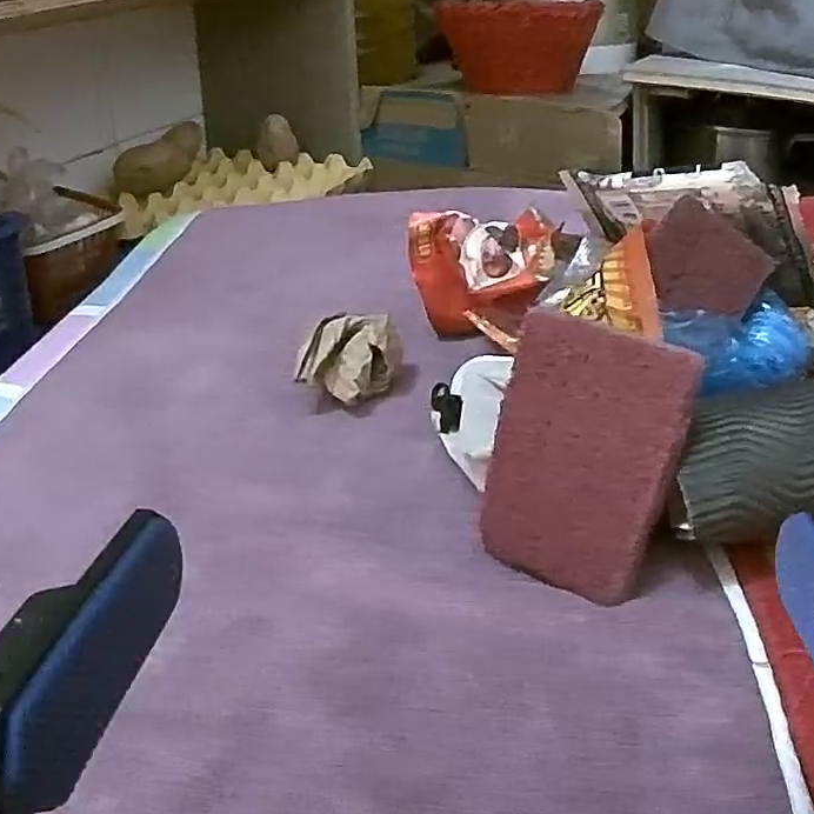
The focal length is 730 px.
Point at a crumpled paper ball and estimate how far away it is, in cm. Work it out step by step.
Position in the image: (349, 358)
Opposite edges: (325, 401), (380, 313)
Apparent span = sqrt((380 - 325)^2 + (401 - 313)^2) = 104 px
Real span: about 4.7 cm
Distance = focal length * real span / apparent span = 730 * 4.7 / 104 = 33.0 cm
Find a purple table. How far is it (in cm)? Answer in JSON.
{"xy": [286, 680], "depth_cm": 19.3}
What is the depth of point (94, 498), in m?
0.27
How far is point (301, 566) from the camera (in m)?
0.24
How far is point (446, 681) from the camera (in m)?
0.19
